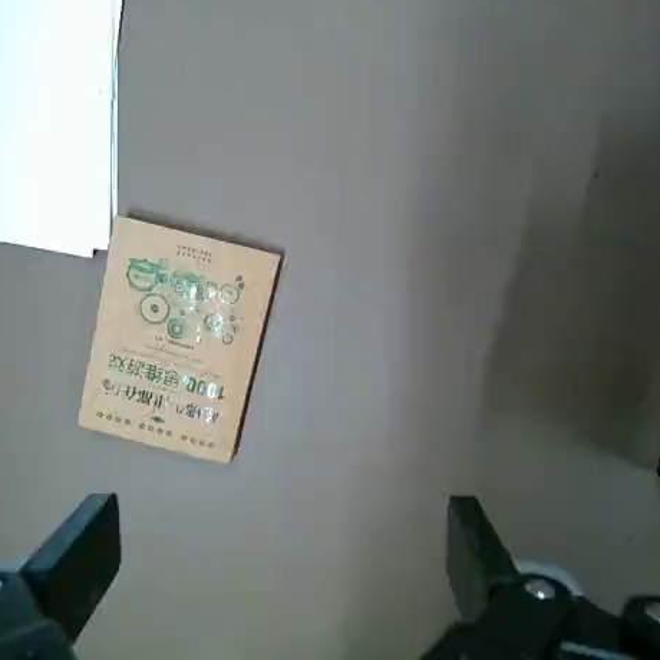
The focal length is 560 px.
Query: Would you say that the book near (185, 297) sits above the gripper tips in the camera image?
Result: yes
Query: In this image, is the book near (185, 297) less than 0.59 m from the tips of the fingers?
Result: yes
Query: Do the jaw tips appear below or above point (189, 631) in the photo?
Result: above
